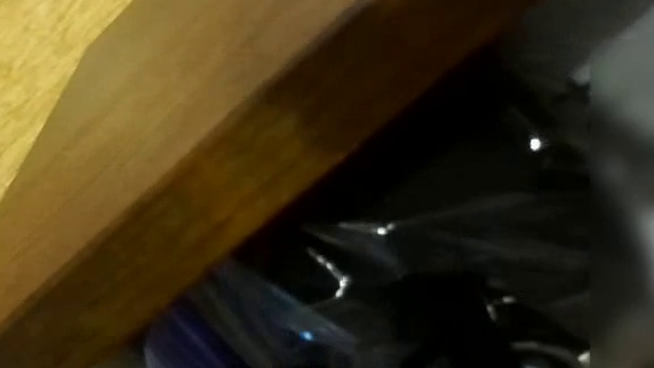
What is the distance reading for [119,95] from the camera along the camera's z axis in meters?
0.194

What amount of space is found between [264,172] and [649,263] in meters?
0.103

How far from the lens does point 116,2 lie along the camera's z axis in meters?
1.058

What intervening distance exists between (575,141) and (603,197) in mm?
15

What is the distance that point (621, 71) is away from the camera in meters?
0.163

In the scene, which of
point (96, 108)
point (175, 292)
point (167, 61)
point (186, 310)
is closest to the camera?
point (175, 292)

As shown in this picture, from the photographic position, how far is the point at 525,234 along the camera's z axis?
0.170m

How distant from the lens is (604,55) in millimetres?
161

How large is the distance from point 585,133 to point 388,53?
0.238 ft

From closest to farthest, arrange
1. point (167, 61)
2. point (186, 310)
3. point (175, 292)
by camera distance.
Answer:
1. point (175, 292)
2. point (186, 310)
3. point (167, 61)

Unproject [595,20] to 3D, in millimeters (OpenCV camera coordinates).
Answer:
(48, -30, 157)

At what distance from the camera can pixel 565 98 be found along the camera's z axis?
165 millimetres

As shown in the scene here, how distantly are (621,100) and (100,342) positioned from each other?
0.107 m

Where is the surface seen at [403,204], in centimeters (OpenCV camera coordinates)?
(1.4, 0.4, 16.0)

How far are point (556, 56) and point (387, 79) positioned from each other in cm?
6.1

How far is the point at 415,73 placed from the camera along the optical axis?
0.365 feet

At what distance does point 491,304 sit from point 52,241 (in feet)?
0.271

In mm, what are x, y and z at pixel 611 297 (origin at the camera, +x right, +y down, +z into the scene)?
(62, 25, 185)

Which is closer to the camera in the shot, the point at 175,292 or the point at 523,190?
the point at 175,292

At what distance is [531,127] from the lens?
0.164 m

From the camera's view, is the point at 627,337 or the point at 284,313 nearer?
the point at 284,313

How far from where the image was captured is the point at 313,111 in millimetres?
112
